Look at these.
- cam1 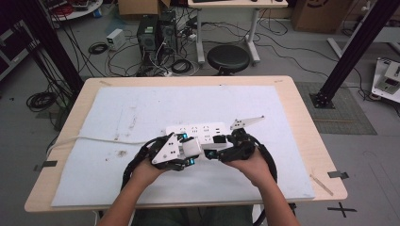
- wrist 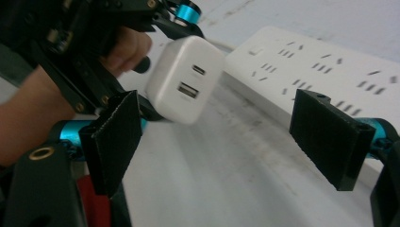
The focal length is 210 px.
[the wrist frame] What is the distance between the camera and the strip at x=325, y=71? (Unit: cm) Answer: 18.3 cm.
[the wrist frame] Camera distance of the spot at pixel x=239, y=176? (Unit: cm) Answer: 18.9 cm.
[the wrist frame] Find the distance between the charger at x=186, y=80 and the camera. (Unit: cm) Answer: 11.7 cm.
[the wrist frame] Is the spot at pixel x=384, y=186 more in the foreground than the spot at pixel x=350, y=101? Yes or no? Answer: Yes.
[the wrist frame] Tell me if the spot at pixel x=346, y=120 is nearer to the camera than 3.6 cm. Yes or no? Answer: No.
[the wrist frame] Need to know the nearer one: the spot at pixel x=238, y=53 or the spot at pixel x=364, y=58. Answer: The spot at pixel x=364, y=58.
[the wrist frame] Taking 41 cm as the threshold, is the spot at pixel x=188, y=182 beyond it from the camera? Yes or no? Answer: No.
